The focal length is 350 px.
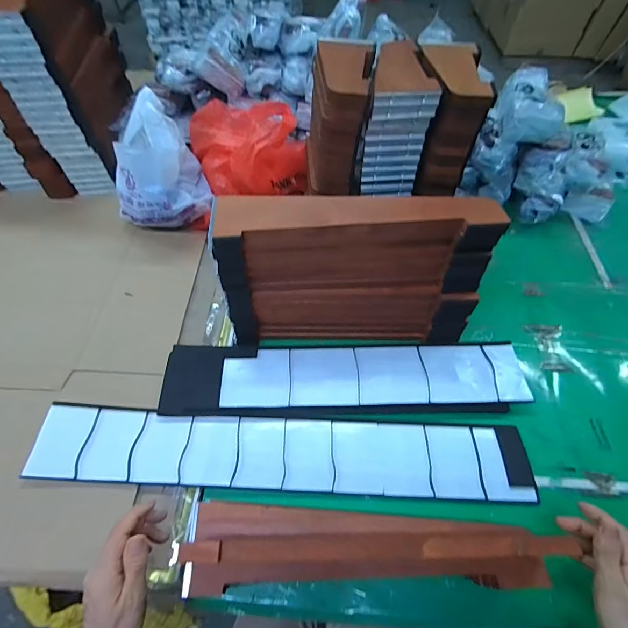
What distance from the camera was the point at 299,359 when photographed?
533 mm

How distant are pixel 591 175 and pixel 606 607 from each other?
0.692m

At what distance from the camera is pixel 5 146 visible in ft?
2.315

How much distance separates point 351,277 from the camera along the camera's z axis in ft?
1.529

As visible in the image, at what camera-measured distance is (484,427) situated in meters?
0.497

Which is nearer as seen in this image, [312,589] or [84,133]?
[312,589]

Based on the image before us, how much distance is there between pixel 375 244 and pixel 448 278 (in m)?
0.120

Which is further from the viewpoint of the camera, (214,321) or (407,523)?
(214,321)

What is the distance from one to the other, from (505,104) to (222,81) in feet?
1.735

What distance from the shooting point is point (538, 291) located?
2.088 feet

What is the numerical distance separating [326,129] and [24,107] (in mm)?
549

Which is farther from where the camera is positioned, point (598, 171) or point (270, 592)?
point (598, 171)

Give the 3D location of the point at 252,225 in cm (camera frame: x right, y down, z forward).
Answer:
(-7.2, -10.3, 41.1)

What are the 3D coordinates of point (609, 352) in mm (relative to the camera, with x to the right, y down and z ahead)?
(469, 62, 570)

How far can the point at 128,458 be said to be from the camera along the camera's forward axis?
1.485 feet

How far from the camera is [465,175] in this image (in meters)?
0.717

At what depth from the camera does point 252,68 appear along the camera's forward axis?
0.688 m

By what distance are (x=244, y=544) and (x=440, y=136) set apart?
51.0cm

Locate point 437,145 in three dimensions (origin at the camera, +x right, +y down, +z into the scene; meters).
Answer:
(0.163, -0.222, 0.473)

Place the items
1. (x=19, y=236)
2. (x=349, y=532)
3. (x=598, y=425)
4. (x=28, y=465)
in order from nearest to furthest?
(x=349, y=532), (x=28, y=465), (x=598, y=425), (x=19, y=236)

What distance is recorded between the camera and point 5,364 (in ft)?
2.872

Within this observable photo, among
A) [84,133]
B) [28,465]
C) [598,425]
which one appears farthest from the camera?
[84,133]

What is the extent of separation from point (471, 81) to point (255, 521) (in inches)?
22.03
